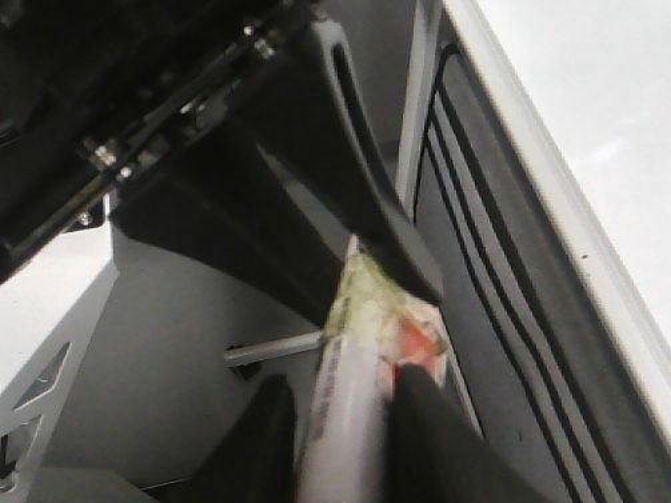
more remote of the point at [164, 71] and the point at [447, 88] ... The point at [447, 88]
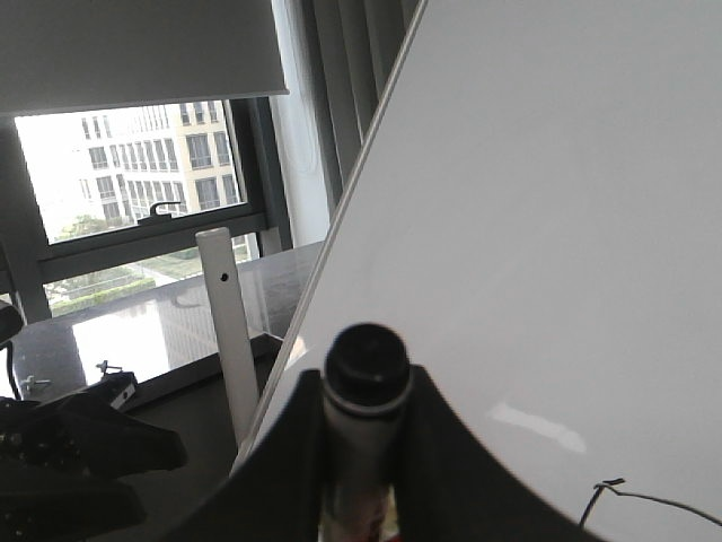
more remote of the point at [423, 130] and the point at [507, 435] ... The point at [423, 130]
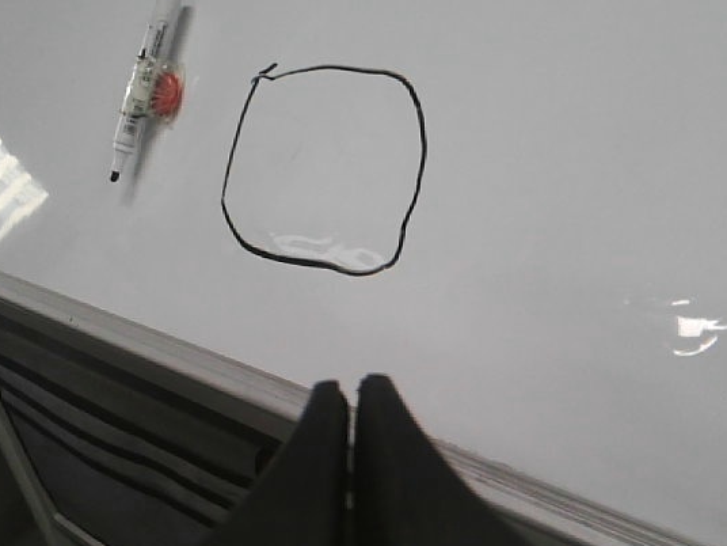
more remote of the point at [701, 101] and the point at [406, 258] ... The point at [406, 258]
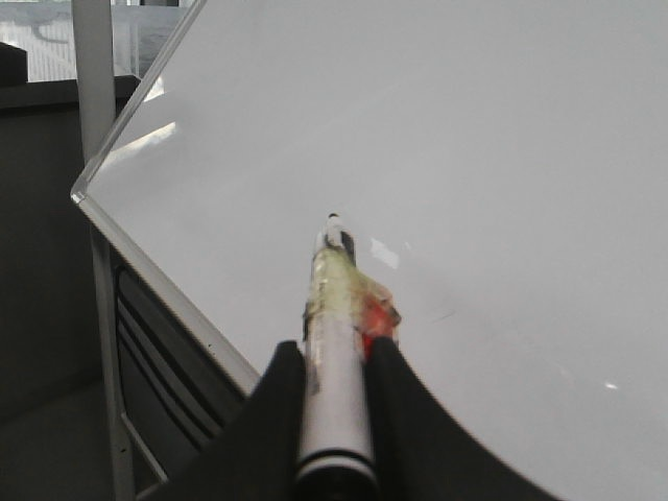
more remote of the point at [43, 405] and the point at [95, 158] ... The point at [43, 405]
